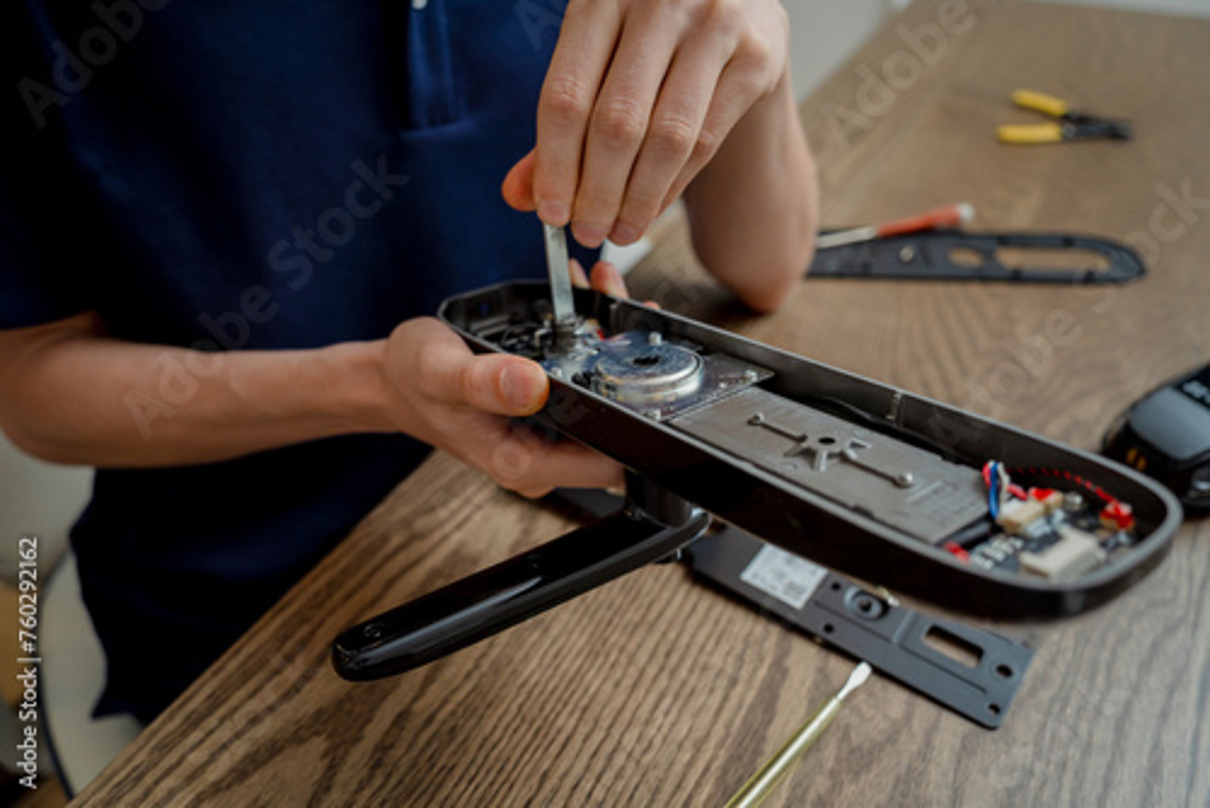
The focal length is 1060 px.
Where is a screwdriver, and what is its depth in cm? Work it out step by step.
Location: (901, 226)
Endpoints: (816, 243), (974, 211)
Size in pixels = √((974 − 816)² + (243 − 211)²) = 161 px
Actual size ≈ 11.9 cm
Depth = focal length × actual size ÷ size in pixels = 1060 × 11.9 ÷ 161 = 78.3 cm
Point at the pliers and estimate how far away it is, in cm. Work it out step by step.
Location: (1061, 122)
Endpoints: (1000, 127), (1128, 129)
Size in pixels = √((1128 − 1000)² + (129 − 127)²) = 128 px
Actual size ≈ 11.4 cm
Depth = focal length × actual size ÷ size in pixels = 1060 × 11.4 ÷ 128 = 94.4 cm
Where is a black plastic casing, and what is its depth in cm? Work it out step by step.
Location: (804, 506)
Endpoints: (441, 318), (1145, 572)
Size in pixels = √((1145 − 441)² + (572 − 318)²) = 748 px
Actual size ≈ 26.2 cm
Depth = focal length × actual size ÷ size in pixels = 1060 × 26.2 ÷ 748 = 37.1 cm
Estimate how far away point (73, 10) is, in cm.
53.4
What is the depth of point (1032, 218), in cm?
79.6
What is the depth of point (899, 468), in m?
0.377
